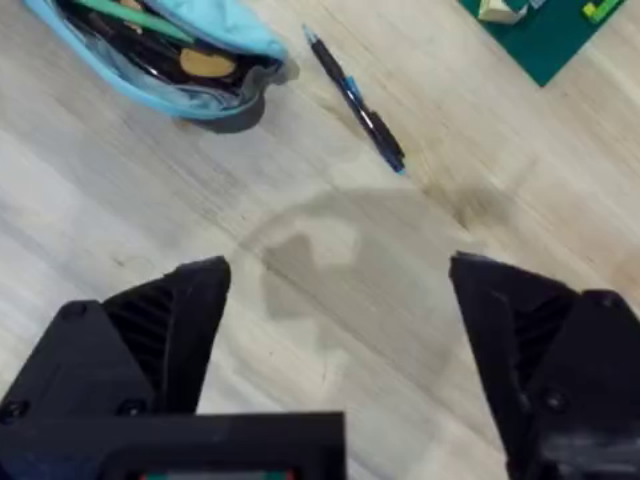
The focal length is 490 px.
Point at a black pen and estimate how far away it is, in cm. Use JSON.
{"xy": [386, 142], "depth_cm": 40.9}
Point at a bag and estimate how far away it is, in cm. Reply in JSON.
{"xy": [219, 22], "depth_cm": 32.9}
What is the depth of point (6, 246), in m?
0.41
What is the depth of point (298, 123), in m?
0.41
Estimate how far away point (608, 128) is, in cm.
42.8
